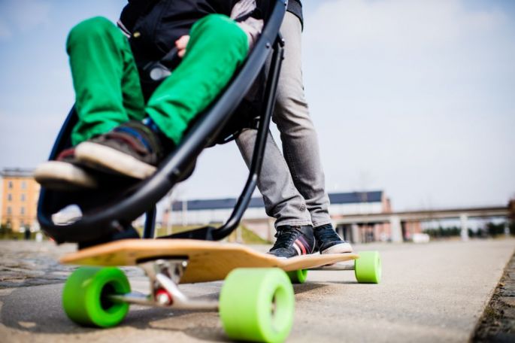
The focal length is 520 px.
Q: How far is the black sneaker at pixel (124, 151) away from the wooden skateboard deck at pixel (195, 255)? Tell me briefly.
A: That's roughly 198 mm.
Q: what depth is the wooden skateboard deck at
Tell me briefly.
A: It's about 837 mm away.
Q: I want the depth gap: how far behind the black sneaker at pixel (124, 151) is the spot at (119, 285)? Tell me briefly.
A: 161 mm behind.
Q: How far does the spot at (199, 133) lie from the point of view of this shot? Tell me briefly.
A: About 844 mm.
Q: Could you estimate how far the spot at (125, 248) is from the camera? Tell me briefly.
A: 738 mm.
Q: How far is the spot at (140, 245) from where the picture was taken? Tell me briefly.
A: Depth: 745 mm.
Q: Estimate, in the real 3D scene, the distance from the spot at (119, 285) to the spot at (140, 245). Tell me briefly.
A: approx 243 mm
